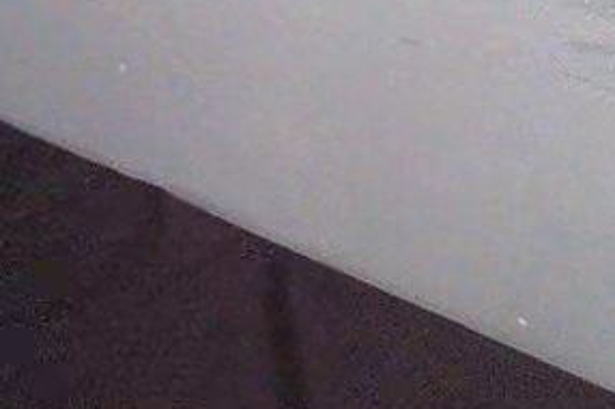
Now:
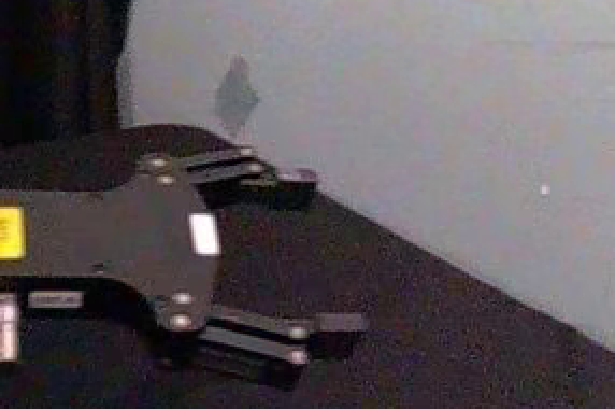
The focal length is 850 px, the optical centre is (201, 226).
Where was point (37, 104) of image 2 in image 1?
out of view
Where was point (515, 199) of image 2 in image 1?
[102, 79]
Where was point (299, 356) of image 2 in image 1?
out of view
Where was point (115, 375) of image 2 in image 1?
out of view
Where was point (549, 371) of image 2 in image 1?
[136, 233]
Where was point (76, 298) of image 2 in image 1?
out of view
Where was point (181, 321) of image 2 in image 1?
out of view
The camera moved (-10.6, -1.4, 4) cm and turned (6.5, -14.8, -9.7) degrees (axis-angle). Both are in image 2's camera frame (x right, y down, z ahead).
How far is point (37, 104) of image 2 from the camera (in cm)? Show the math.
Match in image 1: out of view, so can't triangulate
Estimated depth ≈ 96.3 cm
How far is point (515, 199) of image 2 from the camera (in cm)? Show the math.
Match in image 1: (102, 79)
Lens distortion: small
Without the rotation = (102, 79) rotated by (-6.5, 14.8, 9.7) degrees = (340, 180)
Shift in x = 340 − 515 = -175 px
Pixels from centre = 340 − 201 = 139 px
Depth = (focal length × move right − pixels from centre × move ahead) ÷ shift = (850 × (-10.6) − 139 × 4) ÷ (-175) = (-9010 − 556) ÷ (-175) = -9566 ÷ (-175) = 54.7 cm
